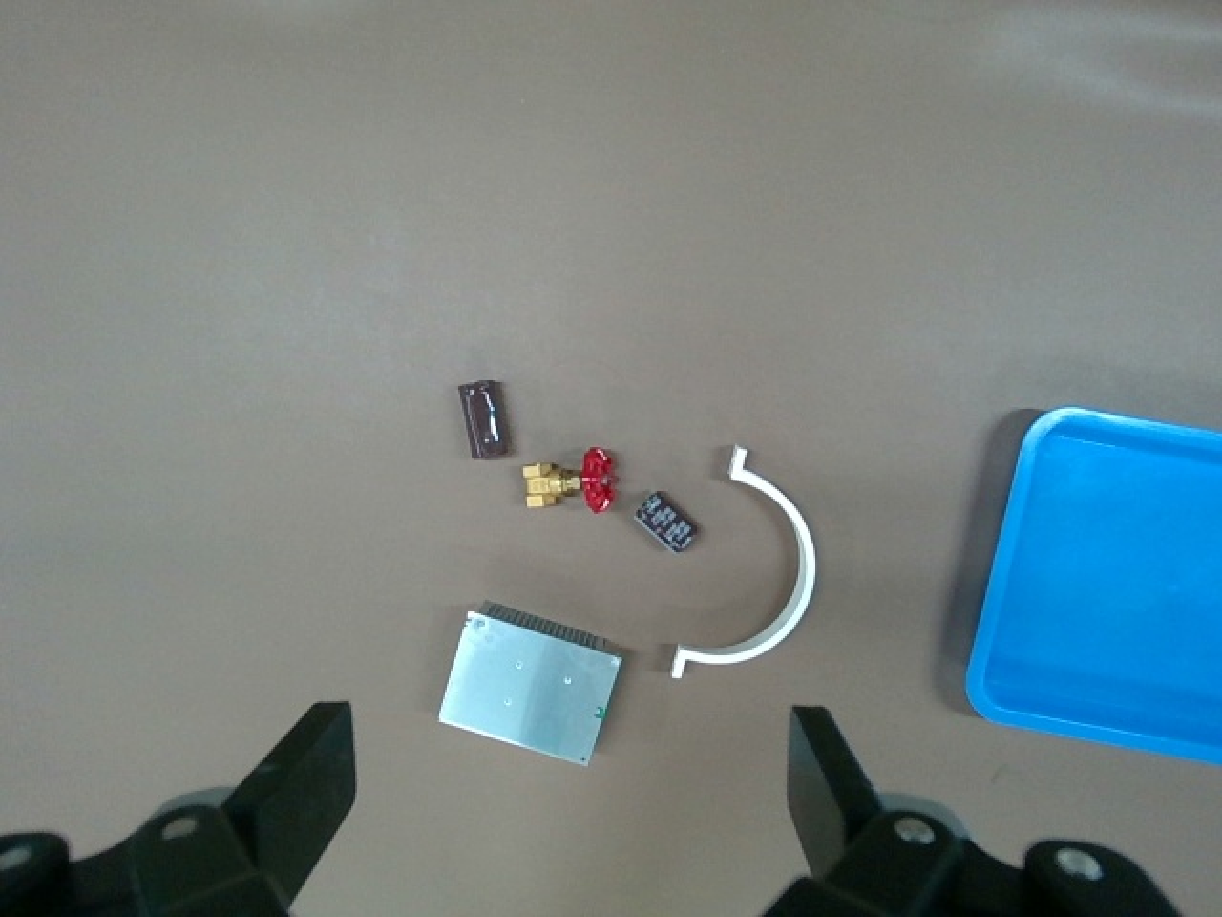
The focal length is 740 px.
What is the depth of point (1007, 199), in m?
0.591
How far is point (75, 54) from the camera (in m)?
0.601
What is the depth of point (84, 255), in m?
0.616
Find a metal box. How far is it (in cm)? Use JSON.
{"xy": [531, 679], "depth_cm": 60.3}
